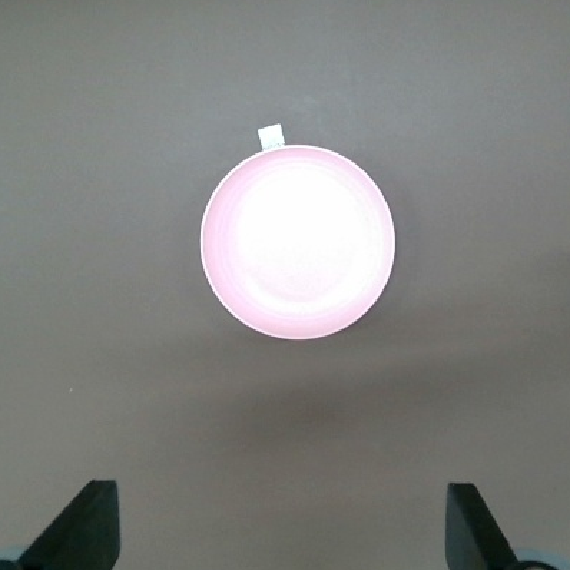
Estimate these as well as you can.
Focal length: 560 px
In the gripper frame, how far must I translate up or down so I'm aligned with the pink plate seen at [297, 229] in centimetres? 8.3 cm up
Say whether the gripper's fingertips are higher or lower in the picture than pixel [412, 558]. higher
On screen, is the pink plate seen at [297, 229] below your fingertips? no
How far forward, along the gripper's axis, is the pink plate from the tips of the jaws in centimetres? 42.8 cm
